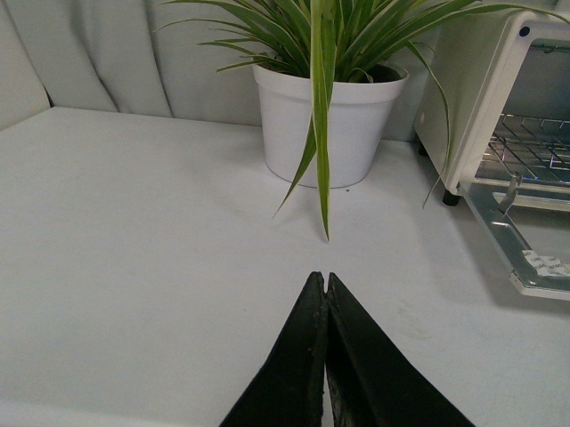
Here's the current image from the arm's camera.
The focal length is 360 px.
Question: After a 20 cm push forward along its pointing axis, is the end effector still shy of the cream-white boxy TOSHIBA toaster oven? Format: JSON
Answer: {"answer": true}

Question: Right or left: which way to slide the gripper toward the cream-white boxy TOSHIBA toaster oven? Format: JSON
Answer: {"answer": "right"}

